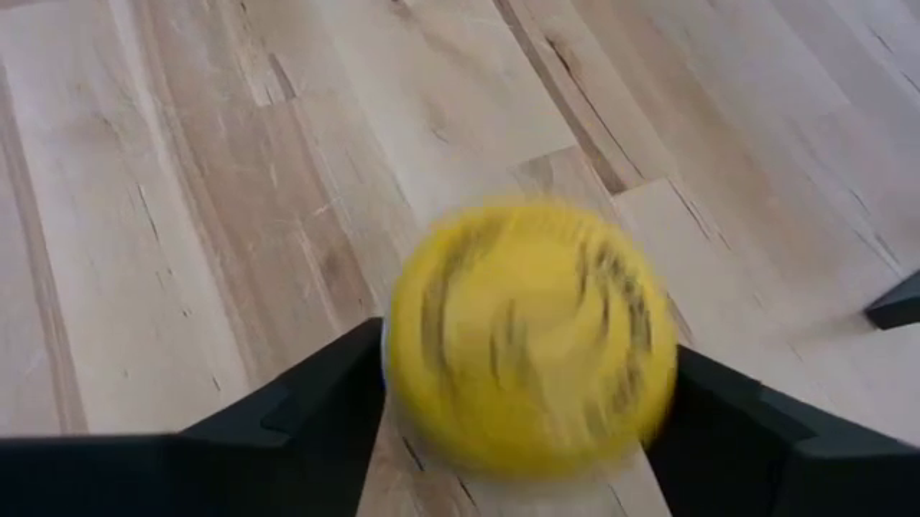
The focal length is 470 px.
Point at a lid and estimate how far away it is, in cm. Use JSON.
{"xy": [531, 338], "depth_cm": 7.4}
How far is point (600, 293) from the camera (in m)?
0.078
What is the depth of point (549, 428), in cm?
7.2
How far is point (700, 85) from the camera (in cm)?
25.5
